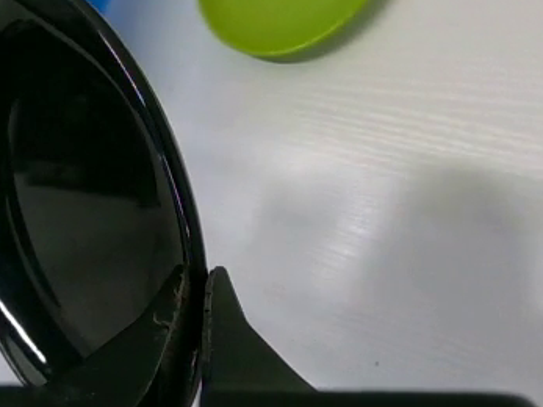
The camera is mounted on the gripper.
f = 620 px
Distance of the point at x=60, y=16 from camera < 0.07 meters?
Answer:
No
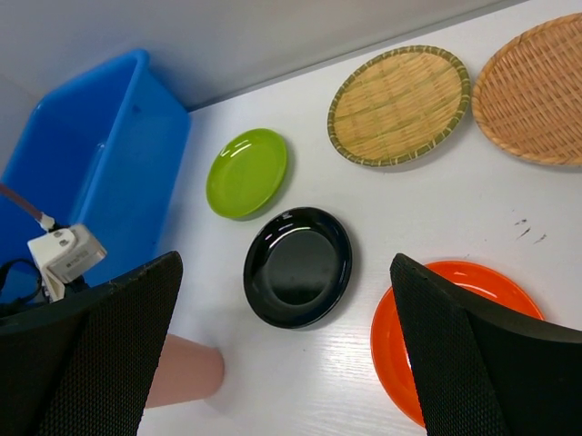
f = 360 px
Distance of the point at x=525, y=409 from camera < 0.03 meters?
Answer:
No
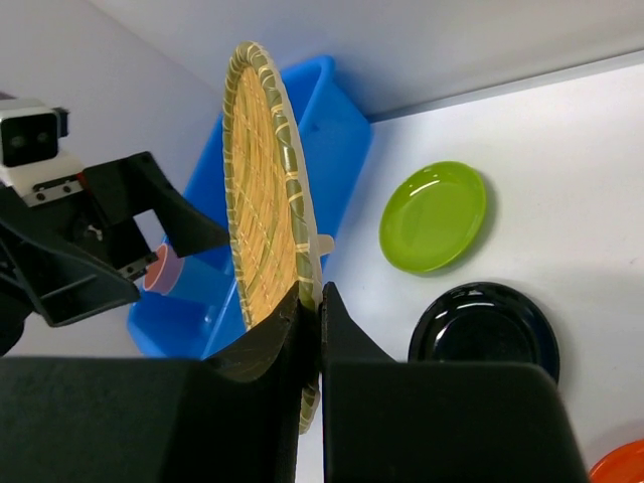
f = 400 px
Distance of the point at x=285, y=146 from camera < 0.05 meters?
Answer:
No
